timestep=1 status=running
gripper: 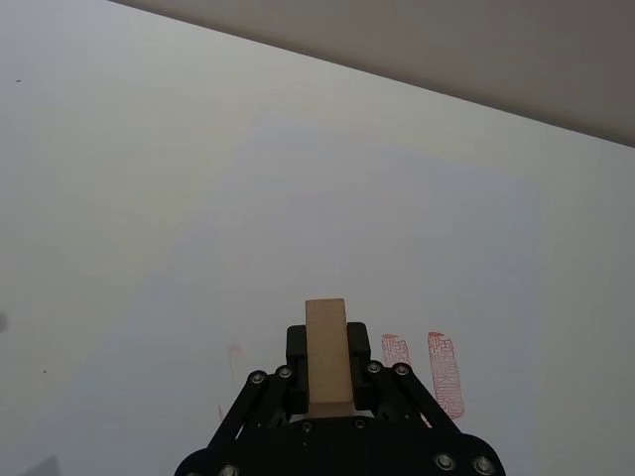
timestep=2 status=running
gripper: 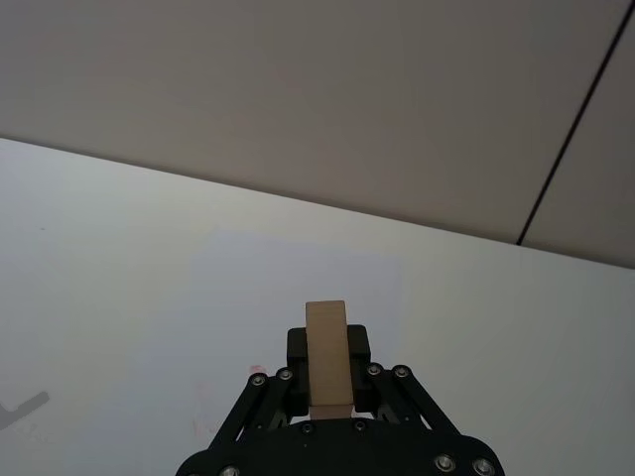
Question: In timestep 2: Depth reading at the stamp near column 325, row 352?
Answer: 6.3 in.

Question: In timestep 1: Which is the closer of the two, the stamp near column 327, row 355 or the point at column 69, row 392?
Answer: The stamp near column 327, row 355.

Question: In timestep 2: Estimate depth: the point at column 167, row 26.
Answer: 14.6 in.

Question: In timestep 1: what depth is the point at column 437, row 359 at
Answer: 7.6 in.

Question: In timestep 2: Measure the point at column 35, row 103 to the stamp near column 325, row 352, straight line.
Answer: 21.4 in.

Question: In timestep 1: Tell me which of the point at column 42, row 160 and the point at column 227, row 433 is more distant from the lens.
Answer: The point at column 42, row 160.

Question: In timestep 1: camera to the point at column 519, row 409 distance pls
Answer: 7.2 in.

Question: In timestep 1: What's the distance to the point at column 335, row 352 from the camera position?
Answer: 6.4 in.

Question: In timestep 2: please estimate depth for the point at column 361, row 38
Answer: 12.6 in.

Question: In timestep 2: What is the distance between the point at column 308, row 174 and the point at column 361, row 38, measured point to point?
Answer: 6.0 in.

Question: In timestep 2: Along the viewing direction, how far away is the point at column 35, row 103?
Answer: 19.6 in.

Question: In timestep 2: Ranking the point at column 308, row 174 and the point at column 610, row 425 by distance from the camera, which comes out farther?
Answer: The point at column 308, row 174.

